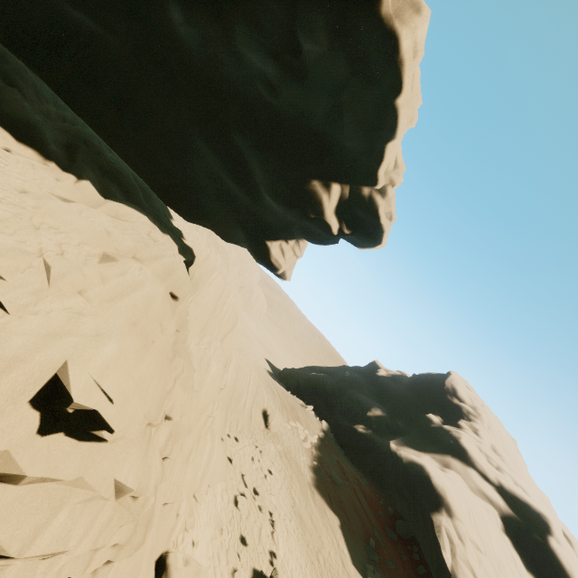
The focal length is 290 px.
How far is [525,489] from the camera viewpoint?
28.6m

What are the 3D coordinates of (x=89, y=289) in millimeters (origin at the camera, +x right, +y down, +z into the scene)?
(-3830, 9, 5559)

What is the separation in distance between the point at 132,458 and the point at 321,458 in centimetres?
2502

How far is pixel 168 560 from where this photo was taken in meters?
8.38

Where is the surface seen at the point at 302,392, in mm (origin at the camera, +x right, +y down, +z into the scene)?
(2036, 15039, 42031)

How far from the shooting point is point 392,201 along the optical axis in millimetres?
10469

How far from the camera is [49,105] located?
1089 centimetres

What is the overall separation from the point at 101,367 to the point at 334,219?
8.37 meters

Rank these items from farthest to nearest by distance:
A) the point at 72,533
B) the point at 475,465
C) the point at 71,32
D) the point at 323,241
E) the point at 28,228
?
the point at 475,465 → the point at 323,241 → the point at 71,32 → the point at 28,228 → the point at 72,533

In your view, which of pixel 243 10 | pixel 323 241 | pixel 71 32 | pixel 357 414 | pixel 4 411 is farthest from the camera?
pixel 357 414

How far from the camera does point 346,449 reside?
3319cm

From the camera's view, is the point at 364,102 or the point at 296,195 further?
the point at 296,195

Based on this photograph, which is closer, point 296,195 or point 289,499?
point 296,195

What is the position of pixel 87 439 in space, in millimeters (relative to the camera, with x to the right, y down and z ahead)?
(-3503, 2610, 5016)

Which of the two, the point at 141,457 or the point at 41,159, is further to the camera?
the point at 41,159

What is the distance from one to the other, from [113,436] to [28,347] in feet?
7.35

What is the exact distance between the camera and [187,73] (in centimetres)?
809

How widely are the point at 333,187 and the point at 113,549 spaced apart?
10644 mm

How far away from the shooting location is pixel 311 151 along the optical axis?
8.62 meters

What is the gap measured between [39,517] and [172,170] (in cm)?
1044

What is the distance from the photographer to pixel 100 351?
483 centimetres

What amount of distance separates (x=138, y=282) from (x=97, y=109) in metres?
6.46

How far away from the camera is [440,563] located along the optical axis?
1867 cm
